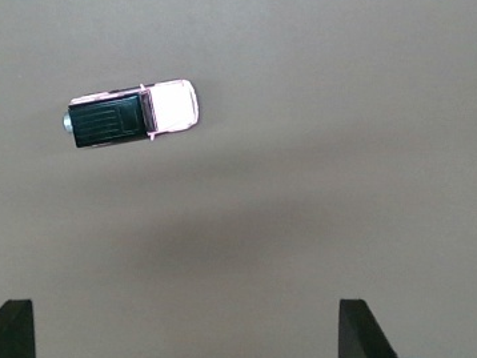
the little car lateral displacement from the jaws: Left by 2.8 inches.
the little car forward separation from the jaw tips along the tool axis: 13.7 inches.
